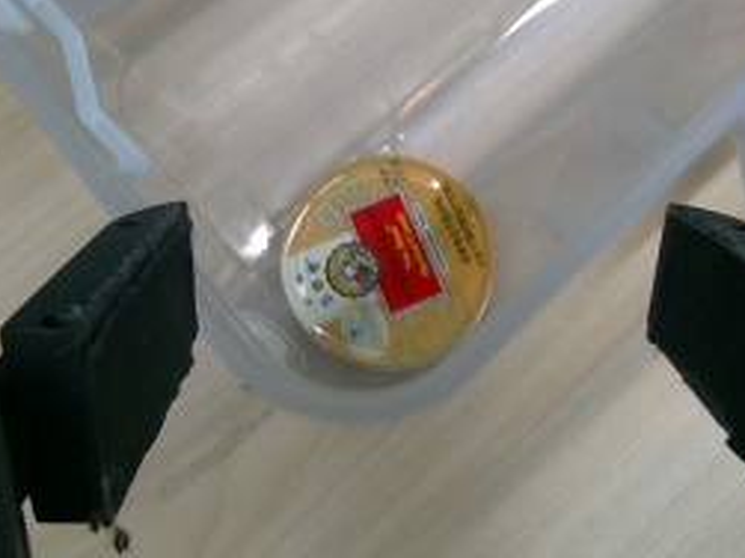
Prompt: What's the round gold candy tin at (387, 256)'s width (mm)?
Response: 68 millimeters

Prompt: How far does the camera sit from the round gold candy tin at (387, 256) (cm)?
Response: 21.0 centimeters

